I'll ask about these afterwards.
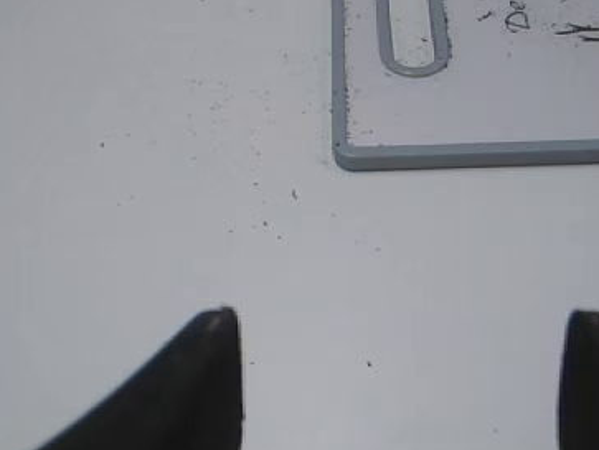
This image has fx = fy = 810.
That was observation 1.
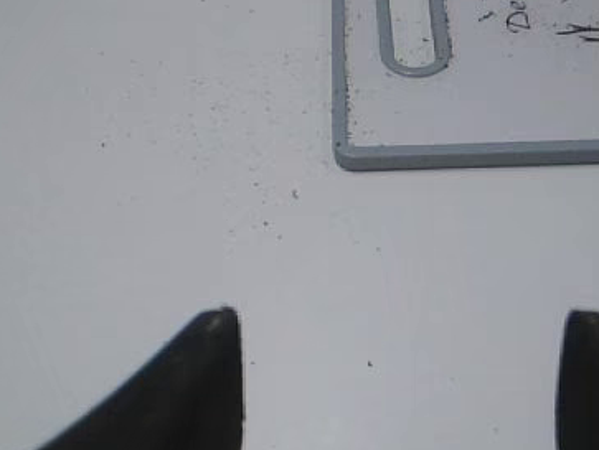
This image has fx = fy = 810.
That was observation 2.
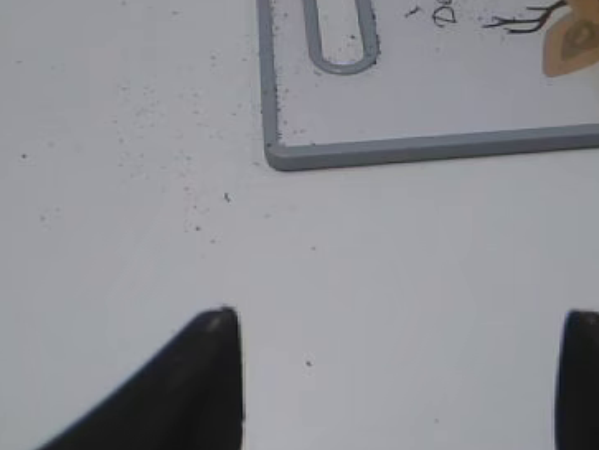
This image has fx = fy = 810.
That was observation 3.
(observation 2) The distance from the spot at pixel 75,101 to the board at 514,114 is 24.2 centimeters.
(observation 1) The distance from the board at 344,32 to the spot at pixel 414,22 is 4.3 centimeters.
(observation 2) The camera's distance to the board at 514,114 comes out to 42.2 centimeters.
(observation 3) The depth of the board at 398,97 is 43.5 centimeters.
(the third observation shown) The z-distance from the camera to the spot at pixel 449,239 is 38.8 centimeters.
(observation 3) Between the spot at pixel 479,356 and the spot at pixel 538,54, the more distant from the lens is the spot at pixel 538,54.
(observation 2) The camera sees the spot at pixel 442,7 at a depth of 47.4 centimeters.
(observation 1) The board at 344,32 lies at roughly 47.0 centimeters from the camera.
